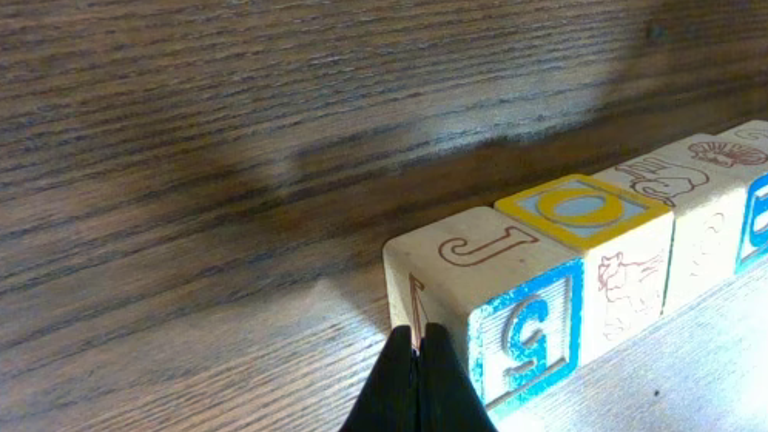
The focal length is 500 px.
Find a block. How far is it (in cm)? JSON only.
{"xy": [611, 224], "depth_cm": 10.7}
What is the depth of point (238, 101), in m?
0.086
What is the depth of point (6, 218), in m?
0.073
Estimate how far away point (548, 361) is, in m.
0.100
